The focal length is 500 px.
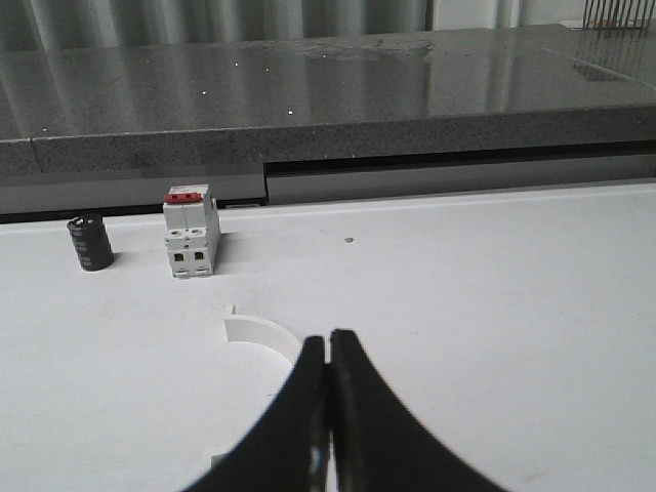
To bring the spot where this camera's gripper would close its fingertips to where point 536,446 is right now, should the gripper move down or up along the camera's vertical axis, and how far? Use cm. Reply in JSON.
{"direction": "down", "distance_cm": 9.1}

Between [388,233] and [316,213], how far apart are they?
0.091 m

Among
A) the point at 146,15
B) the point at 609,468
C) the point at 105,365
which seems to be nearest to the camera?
the point at 609,468

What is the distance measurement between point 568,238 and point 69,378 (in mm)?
451

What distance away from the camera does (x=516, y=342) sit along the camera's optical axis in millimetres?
371

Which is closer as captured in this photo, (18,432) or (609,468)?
(609,468)

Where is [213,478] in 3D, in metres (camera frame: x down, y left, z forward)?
(0.031, 0.014, 0.064)

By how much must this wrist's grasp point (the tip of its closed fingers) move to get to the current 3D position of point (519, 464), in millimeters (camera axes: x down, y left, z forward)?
(97, -106, 168)

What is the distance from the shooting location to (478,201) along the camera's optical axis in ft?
1.881

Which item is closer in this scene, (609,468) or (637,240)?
(609,468)

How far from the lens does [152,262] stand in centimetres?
48.6

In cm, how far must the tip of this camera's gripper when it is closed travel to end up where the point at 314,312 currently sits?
29.7

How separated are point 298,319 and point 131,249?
0.683ft

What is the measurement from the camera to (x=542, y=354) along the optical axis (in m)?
0.360

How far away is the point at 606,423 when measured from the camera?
1.006 ft

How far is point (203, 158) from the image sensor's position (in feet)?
1.761

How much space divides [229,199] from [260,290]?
17.5cm

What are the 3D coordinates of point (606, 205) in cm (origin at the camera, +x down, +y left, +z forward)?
(-3.1, -30.7, 55.5)

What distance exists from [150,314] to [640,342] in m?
0.374

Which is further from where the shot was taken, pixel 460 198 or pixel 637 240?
pixel 460 198

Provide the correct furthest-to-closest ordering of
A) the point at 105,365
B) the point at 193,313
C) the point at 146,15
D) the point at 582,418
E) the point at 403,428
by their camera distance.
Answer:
the point at 146,15 → the point at 193,313 → the point at 105,365 → the point at 582,418 → the point at 403,428

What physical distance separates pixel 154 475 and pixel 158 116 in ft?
1.319

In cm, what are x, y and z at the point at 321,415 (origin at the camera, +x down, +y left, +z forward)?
(3.0, 0.1, 8.3)

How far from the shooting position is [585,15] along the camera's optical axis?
101.7 centimetres

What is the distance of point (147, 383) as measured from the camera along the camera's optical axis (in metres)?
0.351

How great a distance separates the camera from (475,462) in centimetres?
28.7

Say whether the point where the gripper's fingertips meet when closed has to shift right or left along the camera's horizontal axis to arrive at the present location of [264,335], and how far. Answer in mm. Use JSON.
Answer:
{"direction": "left", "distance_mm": 47}
